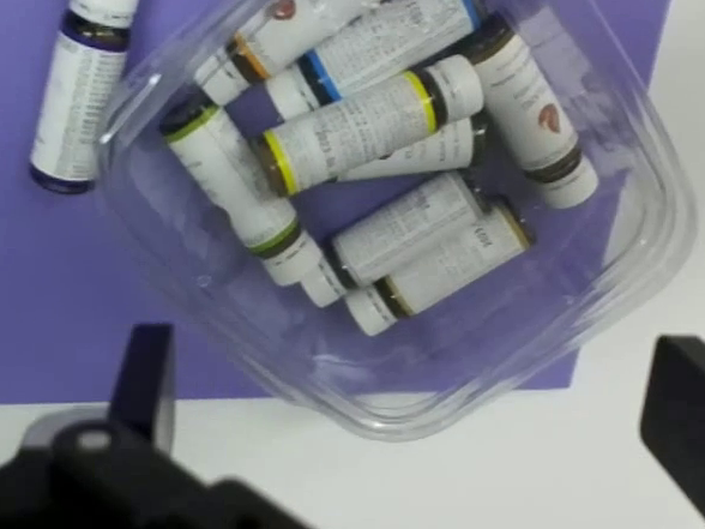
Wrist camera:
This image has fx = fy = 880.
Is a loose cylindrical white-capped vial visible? Yes.
